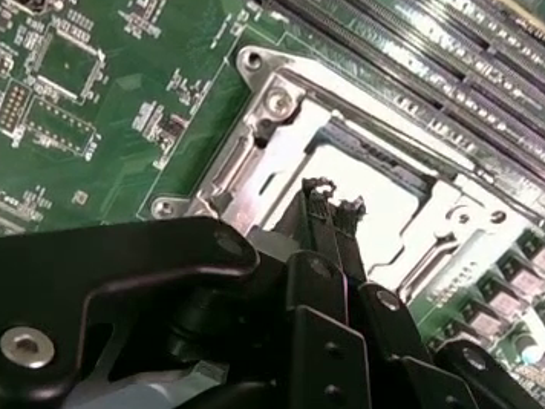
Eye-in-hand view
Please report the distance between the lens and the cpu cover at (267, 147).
~183 millimeters

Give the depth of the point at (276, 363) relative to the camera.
~95 millimeters

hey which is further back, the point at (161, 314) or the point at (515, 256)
the point at (515, 256)

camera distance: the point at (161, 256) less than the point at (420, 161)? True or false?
true

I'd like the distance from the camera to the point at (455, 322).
~217 millimeters

